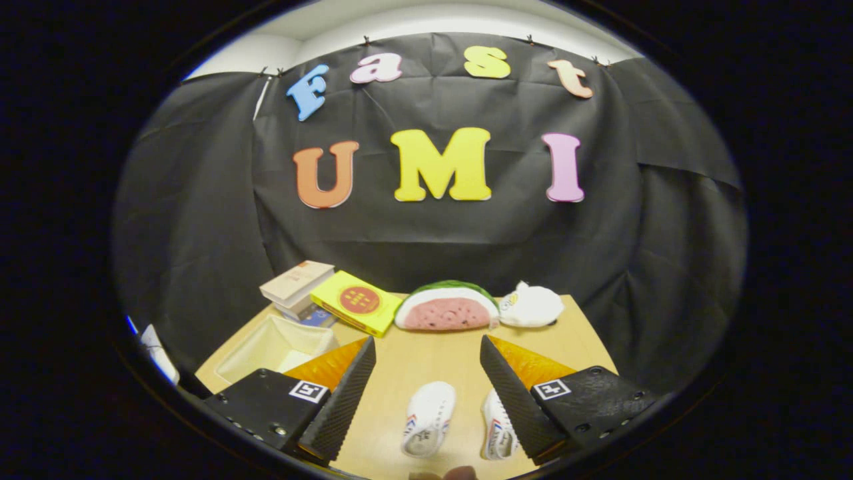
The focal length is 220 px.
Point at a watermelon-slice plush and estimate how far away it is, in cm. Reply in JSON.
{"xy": [448, 305], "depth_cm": 53.8}
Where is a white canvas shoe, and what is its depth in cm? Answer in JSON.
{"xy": [430, 404], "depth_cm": 28.8}
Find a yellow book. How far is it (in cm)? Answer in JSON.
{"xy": [356, 302], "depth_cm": 58.5}
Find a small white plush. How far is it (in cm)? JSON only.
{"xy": [531, 305], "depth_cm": 50.9}
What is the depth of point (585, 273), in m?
0.766
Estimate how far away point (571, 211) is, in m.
0.702
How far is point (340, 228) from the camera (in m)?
0.841
